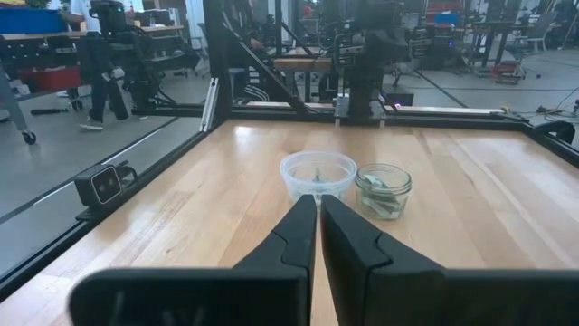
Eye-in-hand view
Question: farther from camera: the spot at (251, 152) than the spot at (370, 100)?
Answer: no

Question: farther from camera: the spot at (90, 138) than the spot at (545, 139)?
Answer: yes

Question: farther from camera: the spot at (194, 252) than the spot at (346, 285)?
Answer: yes

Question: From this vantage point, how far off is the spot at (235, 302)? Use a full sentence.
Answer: Looking through the camera, the spot at (235, 302) is about 3.7 cm away.

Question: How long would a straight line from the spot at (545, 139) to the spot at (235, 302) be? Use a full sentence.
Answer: In the real scene, the spot at (545, 139) and the spot at (235, 302) are separated by 77.7 cm, point to point.

